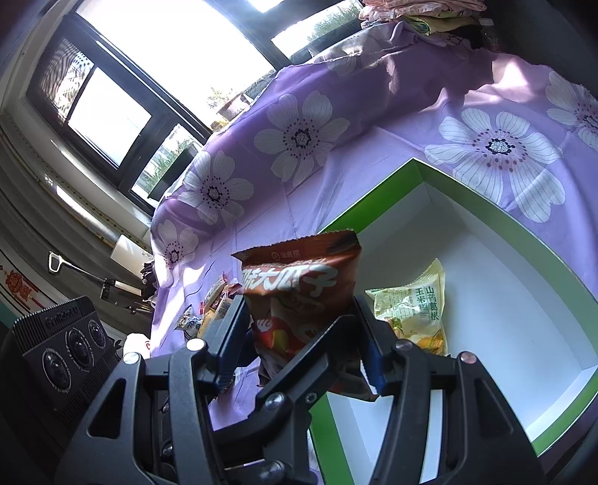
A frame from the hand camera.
Of the spot at (x=407, y=209) and the spot at (x=263, y=271), nearest the camera position is the spot at (x=263, y=271).
The actual distance between the spot at (x=452, y=169) and the spot at (x=147, y=188) is close to 163.1 cm.
The 3D distance between the spot at (x=280, y=365) and the spot at (x=407, y=209) comes to 22.1 cm.
